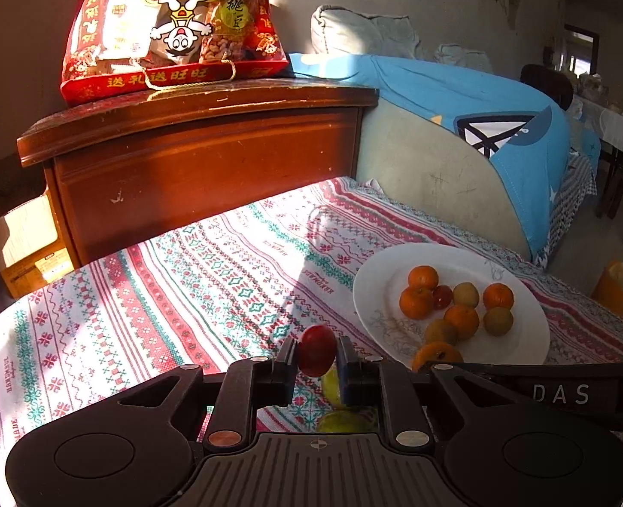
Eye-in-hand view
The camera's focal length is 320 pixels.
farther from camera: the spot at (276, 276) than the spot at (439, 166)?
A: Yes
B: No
B
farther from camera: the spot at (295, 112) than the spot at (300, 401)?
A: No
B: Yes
B
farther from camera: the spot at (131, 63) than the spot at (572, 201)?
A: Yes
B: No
B
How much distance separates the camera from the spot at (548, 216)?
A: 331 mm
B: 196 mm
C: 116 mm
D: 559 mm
A
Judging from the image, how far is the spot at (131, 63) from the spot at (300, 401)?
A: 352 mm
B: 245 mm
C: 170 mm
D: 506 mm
D
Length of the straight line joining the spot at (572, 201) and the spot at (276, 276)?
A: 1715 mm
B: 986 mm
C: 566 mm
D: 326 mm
B
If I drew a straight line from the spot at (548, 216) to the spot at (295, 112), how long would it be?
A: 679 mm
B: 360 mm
B
